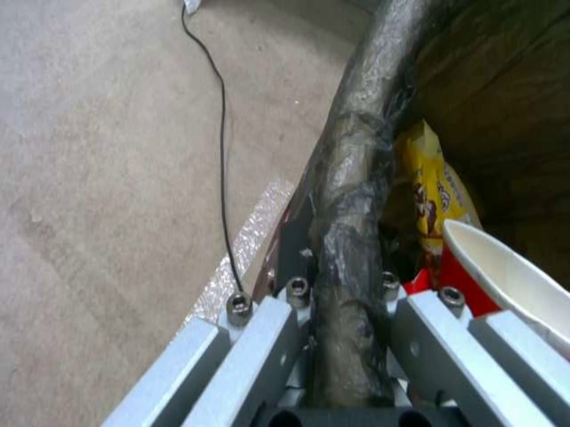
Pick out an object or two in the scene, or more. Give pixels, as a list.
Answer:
- yellow snack wrapper [437, 191]
- red-and-white paper cup [504, 279]

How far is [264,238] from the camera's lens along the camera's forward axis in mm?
512

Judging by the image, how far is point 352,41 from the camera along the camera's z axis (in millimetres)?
737
